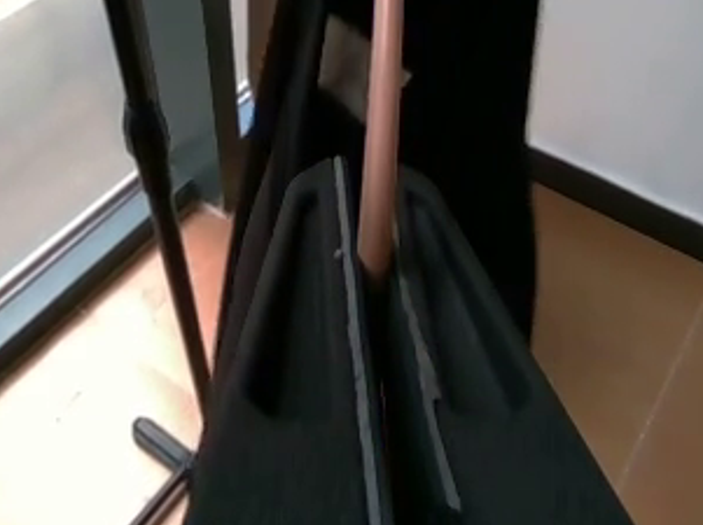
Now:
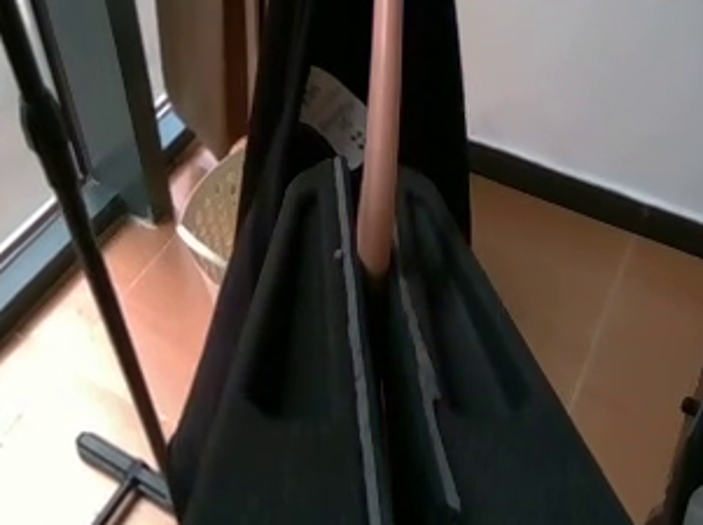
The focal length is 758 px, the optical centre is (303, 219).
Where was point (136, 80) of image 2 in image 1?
[221, 64]
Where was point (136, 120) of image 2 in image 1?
[217, 104]
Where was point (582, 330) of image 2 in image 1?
[648, 362]
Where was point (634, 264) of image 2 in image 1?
out of view
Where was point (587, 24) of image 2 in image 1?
[696, 45]
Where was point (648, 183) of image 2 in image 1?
out of view
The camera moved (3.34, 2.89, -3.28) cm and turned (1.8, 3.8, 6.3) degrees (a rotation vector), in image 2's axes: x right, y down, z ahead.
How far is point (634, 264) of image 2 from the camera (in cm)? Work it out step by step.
Match in image 1: out of view, so can't triangulate
Depth by eye ~ 154.1 cm
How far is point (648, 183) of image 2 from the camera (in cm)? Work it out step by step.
Match in image 1: out of view, so can't triangulate
Depth by eye ~ 146.9 cm
